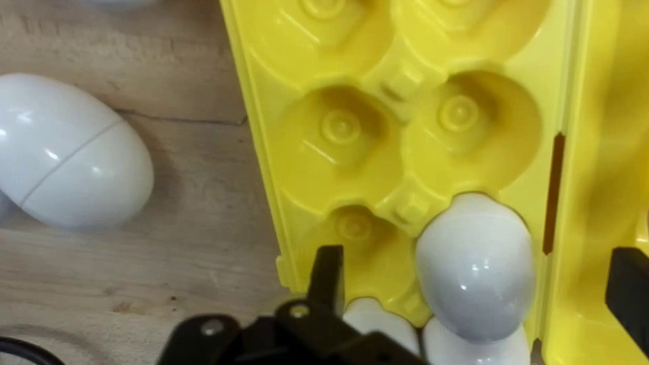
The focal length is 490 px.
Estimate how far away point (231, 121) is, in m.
0.195
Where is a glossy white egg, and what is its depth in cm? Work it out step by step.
Pixel: (473, 248)
Endpoints: (467, 194), (483, 342)
Size in pixels = sqrt((483 - 467)**2 + (342 - 194)**2) = 149 px
Real size ~ 5.4 cm
Depth = focal length * real size / size in pixels = 490 * 5.4 / 149 = 17.8 cm
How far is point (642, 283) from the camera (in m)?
0.139
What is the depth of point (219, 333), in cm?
10.5
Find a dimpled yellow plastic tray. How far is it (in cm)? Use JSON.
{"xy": [411, 77], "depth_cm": 15.3}
